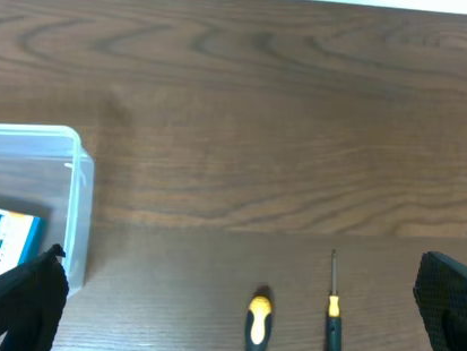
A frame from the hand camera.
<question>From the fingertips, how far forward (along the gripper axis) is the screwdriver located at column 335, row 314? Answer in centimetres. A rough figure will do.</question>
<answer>24 centimetres.</answer>
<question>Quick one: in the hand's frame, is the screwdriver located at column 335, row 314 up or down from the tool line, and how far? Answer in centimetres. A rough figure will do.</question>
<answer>Around 29 centimetres down, I think.</answer>
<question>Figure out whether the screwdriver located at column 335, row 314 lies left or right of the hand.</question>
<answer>Right, that's it.</answer>
